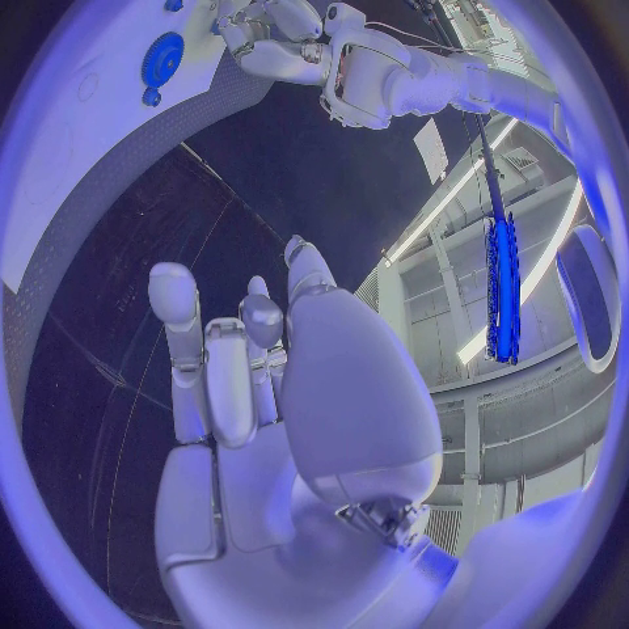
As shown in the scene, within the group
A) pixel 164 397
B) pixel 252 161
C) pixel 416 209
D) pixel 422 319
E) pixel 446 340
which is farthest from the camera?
pixel 422 319

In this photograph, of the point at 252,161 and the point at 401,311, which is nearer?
the point at 252,161

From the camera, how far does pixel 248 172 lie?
764 millimetres

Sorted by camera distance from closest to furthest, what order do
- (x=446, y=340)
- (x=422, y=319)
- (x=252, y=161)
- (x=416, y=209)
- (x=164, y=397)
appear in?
(x=164, y=397), (x=252, y=161), (x=416, y=209), (x=446, y=340), (x=422, y=319)

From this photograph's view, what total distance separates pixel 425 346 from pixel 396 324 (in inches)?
26.47

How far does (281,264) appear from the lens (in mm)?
935

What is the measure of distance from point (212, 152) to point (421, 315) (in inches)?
125.43

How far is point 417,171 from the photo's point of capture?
0.864 metres

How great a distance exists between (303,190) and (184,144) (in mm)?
674

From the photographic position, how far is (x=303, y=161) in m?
0.792

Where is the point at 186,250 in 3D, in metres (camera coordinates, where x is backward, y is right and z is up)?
(-0.636, -0.527, 0.217)

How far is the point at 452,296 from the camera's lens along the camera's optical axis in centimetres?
185.0

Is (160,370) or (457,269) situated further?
(457,269)

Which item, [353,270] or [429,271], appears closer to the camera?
[353,270]

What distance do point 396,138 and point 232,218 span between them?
0.981 metres

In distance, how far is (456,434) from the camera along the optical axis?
1.578 meters

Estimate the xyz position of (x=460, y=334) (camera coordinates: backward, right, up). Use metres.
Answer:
(-1.619, 1.773, -0.197)

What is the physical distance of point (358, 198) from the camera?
3.098 feet

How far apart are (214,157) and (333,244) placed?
2.624 feet

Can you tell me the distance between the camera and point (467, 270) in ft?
6.812

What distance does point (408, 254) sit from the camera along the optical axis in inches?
111.66

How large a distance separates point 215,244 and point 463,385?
7.502 feet

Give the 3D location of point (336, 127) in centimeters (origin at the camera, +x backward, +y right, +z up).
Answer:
(-71.0, 13.8, 76.5)
